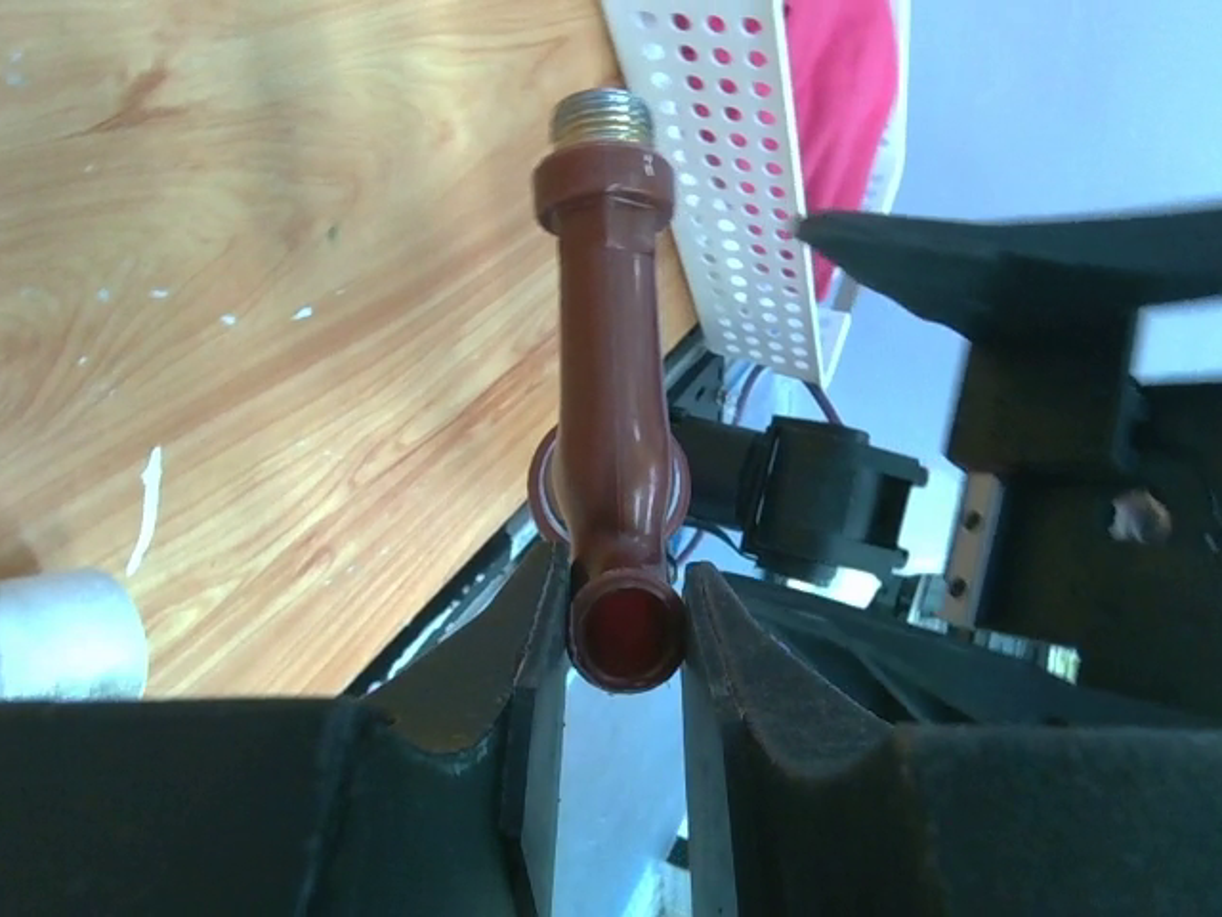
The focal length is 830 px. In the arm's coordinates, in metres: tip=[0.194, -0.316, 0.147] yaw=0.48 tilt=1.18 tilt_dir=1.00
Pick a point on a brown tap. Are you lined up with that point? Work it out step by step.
Brown tap: at (608, 478)
Where the gripper would land if lowered straight down: (131, 439)
Offset right in the image ≈ -0.002 m
Offset up in the image ≈ 0.018 m, after correcting for the viewing angle (in raw pixels, the point is below the landing spot)
Image right, in the arm's axes = (cos(yaw), sin(yaw)) = (cos(0.48), sin(0.48)) = (0.887, 0.462)
Image up, in the arm's axes = (-sin(yaw), cos(yaw)) = (-0.462, 0.887)
Move = offset right × image right + offset up × image up = -0.002 × (0.887, 0.462) + 0.018 × (-0.462, 0.887) = (-0.010, 0.015) m
Goal = tip + move = (0.194, -0.316) + (-0.010, 0.015) = (0.184, -0.301) m
Distance to move = √((-0.010)² + 0.015²) = 0.018 m
Lined up (within 0.02 m)? 0.018 < 0.02, so yes
